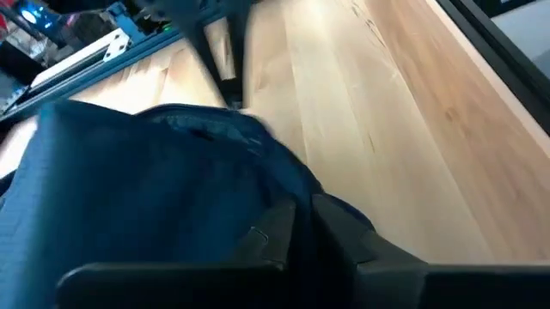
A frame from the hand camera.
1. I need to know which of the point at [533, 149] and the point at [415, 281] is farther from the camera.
The point at [533, 149]
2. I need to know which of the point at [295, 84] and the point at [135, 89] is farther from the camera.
The point at [135, 89]
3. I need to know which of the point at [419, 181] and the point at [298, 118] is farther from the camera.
The point at [298, 118]
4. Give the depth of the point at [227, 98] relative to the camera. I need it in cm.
16.7 cm
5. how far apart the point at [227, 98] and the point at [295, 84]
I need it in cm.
12.3 cm
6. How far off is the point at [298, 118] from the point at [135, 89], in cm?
29.0 cm
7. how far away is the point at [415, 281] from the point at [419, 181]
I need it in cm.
15.9 cm
